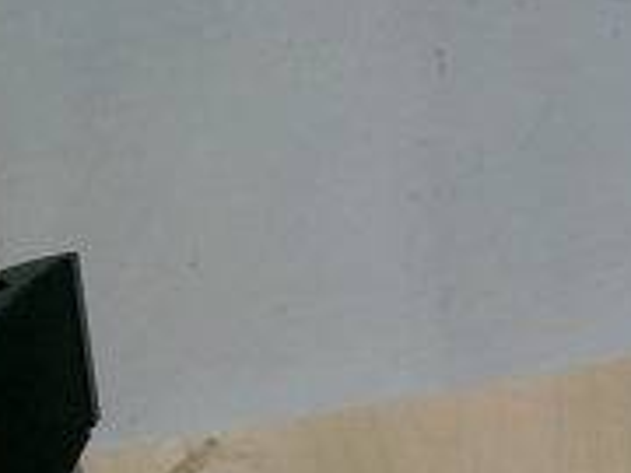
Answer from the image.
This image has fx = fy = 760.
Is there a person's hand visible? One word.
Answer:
No
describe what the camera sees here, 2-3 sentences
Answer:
Most of the view is a flat, pale grey surface with a few small dark specks and smudges. A light wood-coloured surface runs along the bottom, meeting the grey at a slanted edge. A black angular piece, likely part of the gripper, comes in at the lower left.
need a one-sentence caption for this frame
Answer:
A dark angular part juts in from the left in front of a plain grey surface with a pale wood-toned strip below.
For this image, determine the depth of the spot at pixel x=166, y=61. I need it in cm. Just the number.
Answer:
36.2
